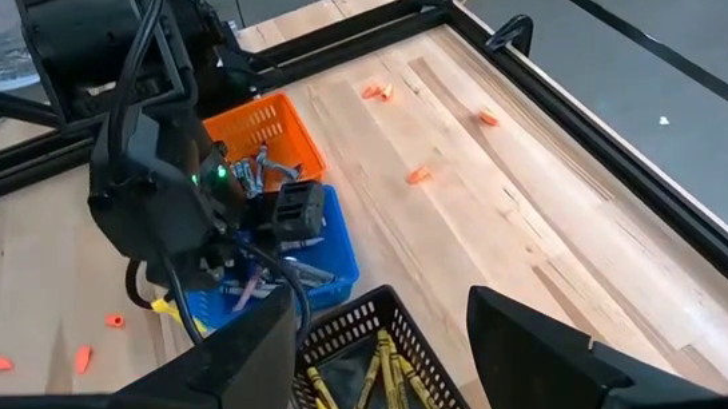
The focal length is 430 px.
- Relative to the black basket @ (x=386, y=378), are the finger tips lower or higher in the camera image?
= higher
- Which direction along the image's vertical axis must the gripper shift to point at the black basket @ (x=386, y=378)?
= down
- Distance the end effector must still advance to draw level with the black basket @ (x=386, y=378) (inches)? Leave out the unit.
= 8
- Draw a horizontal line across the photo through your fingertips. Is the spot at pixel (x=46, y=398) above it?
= no
